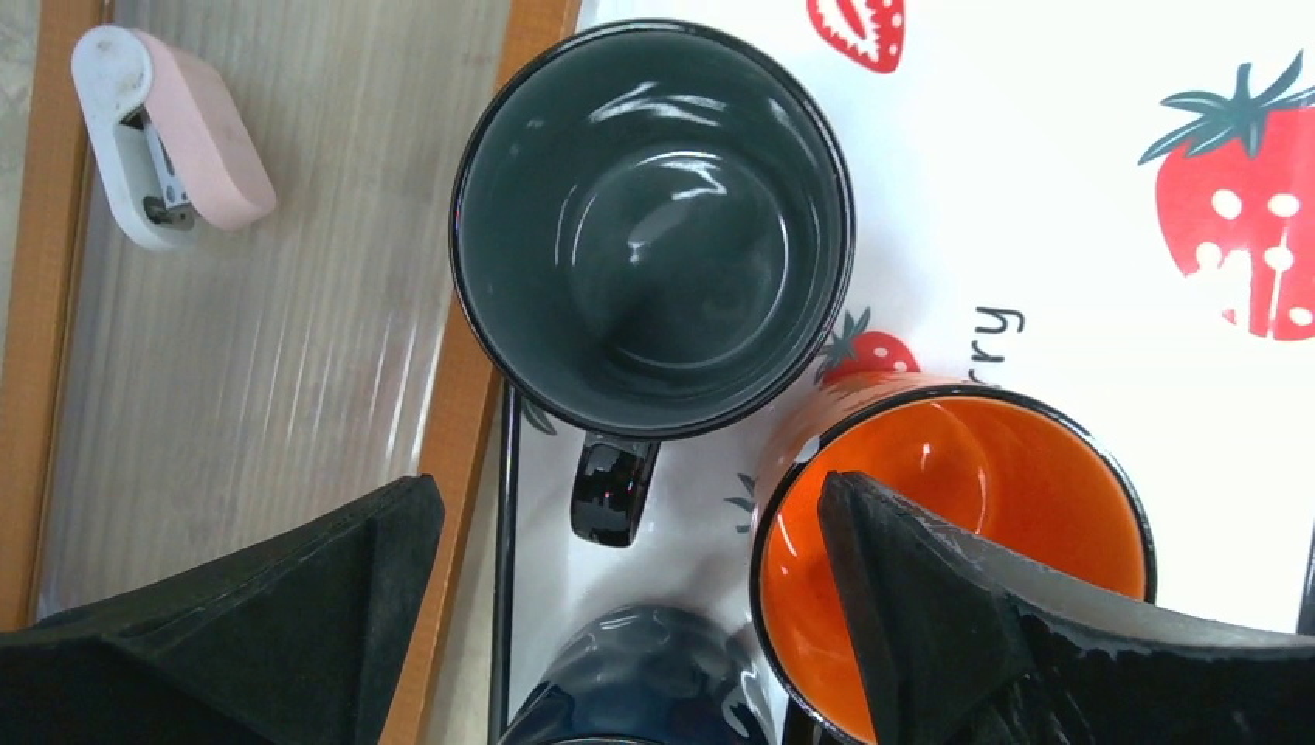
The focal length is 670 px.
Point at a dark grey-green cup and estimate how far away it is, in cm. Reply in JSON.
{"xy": [655, 197], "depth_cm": 22.6}
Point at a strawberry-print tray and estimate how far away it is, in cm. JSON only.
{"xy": [1080, 143], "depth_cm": 21.3}
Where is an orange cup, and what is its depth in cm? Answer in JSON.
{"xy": [960, 443], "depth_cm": 20.6}
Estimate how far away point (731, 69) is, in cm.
14.4
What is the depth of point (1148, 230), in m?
0.213
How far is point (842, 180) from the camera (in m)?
0.140
